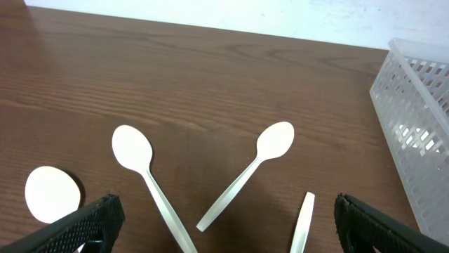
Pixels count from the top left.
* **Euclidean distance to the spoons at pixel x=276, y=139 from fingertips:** 19 cm
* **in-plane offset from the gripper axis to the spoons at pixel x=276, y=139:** right 6 cm / down 6 cm
